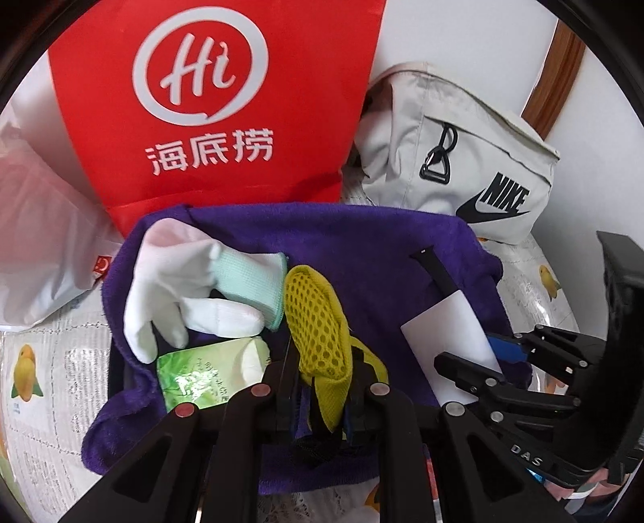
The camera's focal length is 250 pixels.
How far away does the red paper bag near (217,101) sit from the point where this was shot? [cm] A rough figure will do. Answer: Its depth is about 12 centimeters.
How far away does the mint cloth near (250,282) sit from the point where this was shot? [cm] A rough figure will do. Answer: Its depth is about 16 centimeters.
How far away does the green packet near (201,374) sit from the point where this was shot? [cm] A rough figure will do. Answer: Its depth is about 13 centimeters.
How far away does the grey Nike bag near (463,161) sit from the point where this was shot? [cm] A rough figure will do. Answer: Its depth is about 20 centimeters.
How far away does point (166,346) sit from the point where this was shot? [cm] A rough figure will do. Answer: Its depth is about 14 centimeters.
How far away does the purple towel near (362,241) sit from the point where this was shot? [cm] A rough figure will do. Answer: Its depth is about 23 centimeters.
